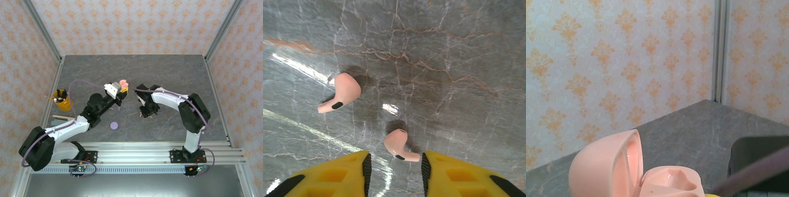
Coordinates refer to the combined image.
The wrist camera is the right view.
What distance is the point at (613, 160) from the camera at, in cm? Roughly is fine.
~6 centimeters
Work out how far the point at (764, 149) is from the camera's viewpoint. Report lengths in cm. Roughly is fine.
~14 centimeters
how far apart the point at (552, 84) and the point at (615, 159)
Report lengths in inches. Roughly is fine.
~20 inches
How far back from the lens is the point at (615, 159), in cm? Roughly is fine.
~6 centimeters
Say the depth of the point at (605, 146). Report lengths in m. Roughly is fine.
~0.07 meters
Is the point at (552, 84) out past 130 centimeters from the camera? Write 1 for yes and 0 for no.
0
